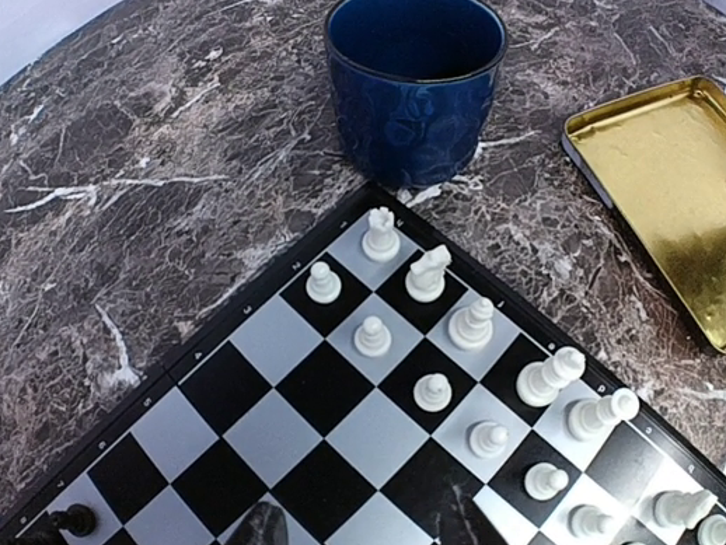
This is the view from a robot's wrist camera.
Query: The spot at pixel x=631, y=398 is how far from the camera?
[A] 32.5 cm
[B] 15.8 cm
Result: [B] 15.8 cm
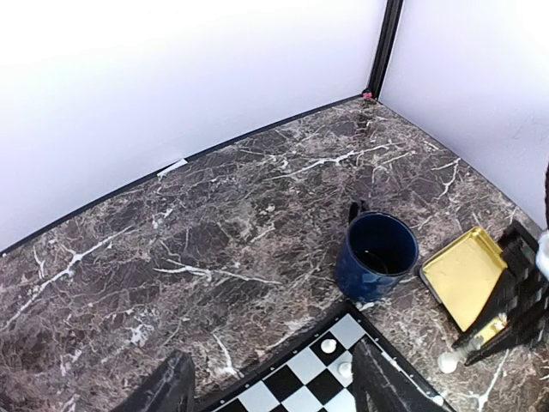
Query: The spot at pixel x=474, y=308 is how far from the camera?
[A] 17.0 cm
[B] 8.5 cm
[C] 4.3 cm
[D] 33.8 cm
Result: [D] 33.8 cm
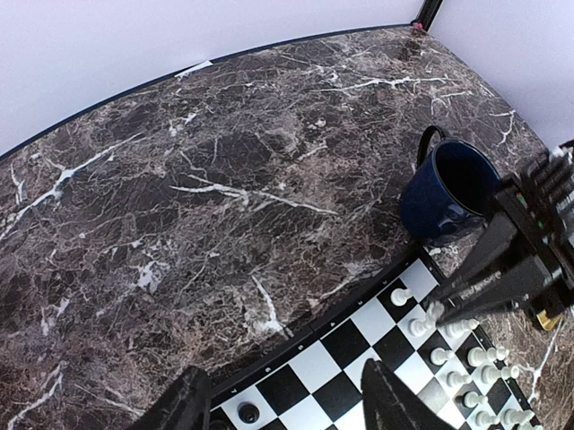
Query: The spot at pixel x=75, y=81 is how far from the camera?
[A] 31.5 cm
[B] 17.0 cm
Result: [A] 31.5 cm
